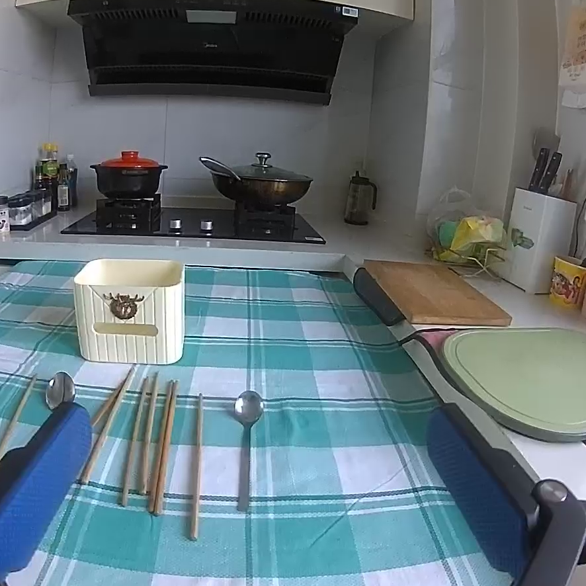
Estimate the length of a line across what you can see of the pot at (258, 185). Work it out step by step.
Actual size ≈ 28.8 cm
Edge pixels: (214, 184), (308, 176)
Apparent size = √((308 - 214)² + (184 - 176)²) = 94 px
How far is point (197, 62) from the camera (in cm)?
123.7
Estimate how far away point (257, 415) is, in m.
0.485
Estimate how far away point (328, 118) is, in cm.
146.5
